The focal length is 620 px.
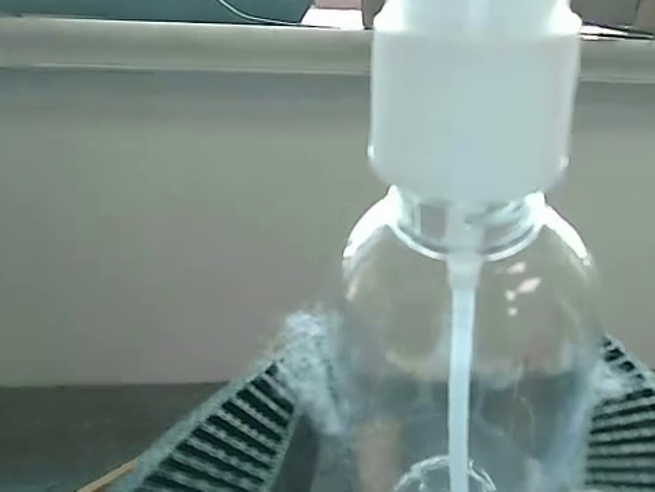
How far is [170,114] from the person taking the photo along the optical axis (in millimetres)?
441

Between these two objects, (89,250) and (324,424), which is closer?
(324,424)

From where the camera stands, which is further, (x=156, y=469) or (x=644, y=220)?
(x=644, y=220)

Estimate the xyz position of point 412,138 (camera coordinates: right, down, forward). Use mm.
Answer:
(12, -15, 85)

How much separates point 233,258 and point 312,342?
363mm

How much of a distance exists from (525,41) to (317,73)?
0.345 metres

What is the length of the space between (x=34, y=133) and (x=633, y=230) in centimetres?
45.2

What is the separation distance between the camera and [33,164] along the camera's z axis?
44.9 centimetres

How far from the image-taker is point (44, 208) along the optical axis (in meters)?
0.459

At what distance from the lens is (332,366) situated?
0.114m

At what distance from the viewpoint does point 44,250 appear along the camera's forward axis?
1.534 ft

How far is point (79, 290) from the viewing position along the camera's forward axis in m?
0.477

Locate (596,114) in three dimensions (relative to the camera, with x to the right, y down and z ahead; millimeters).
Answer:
(201, -98, 450)

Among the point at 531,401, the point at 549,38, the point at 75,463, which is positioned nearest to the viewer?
the point at 549,38

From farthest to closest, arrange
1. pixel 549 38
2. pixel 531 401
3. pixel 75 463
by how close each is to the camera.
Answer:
1. pixel 75 463
2. pixel 531 401
3. pixel 549 38

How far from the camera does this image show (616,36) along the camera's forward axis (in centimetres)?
40.4

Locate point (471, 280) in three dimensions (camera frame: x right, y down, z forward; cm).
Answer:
(2.2, 0.5, 9.5)

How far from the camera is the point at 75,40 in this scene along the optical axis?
15.37 inches

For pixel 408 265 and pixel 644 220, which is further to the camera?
pixel 644 220

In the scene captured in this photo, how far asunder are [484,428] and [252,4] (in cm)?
36.6

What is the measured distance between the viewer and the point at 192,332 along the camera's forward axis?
1.607 feet

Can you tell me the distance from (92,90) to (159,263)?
0.130 metres

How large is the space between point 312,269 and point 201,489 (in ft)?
1.279
